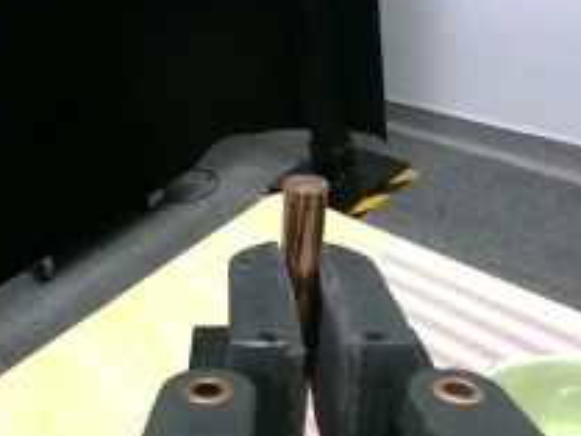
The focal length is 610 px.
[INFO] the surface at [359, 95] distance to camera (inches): 64.6
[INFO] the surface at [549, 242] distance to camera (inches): 55.4
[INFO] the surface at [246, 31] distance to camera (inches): 68.2
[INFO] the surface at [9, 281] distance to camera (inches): 65.9
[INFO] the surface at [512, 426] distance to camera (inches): 2.5
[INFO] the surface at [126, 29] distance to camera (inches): 58.3
